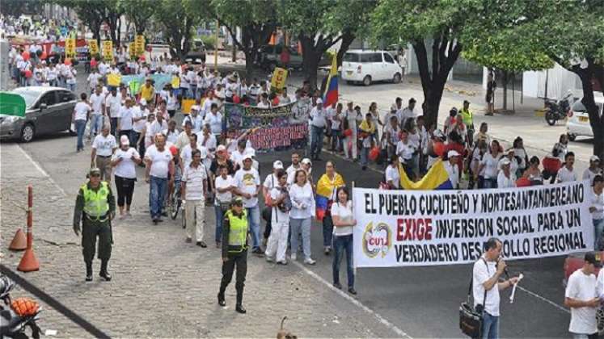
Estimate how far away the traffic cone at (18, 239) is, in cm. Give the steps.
Edge pixels: (19, 227), (19, 251)
Actual size ≈ 35.1 cm
Apparent size = 251 − 227 = 24 px
Focal length ≈ 990 px
Depth = focal length × actual size / apparent size = 990 × 35.1 / 24 = 1447.9 cm
